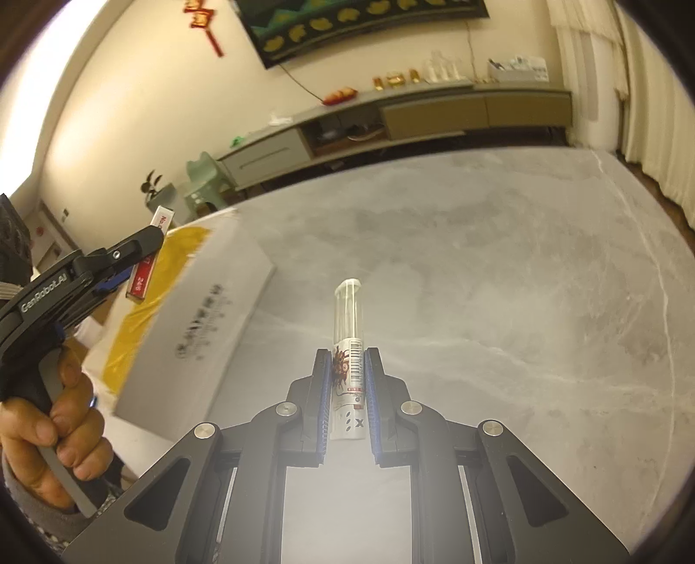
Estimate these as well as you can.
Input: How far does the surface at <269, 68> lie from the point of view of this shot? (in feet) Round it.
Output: In this image, the depth of the surface at <269, 68> is roughly 4 ft.
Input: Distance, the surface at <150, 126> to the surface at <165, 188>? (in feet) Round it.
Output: The actual distance between the surface at <150, 126> and the surface at <165, 188> is close to 2 ft.
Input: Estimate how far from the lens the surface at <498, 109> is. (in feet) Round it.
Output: In this image, the depth of the surface at <498, 109> is roughly 3 ft.
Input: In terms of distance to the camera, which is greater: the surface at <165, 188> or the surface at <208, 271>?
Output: Seen from the camera, of the surface at <165, 188> and the surface at <208, 271> the further one is the surface at <165, 188>.
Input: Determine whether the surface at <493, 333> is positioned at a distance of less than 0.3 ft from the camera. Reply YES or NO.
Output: NO.
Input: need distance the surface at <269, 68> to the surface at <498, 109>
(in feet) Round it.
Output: The estimated distance from the surface at <498, 109> to the surface at <269, 68> is 5 ft.
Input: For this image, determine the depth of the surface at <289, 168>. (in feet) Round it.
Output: The camera is separated from the surface at <289, 168> by 5 ft.
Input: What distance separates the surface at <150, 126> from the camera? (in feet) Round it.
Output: Looking through the camera, the surface at <150, 126> is about 5 ft away.
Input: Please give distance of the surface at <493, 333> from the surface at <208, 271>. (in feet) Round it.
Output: From the surface at <493, 333> to the surface at <208, 271> it is 1 ft.
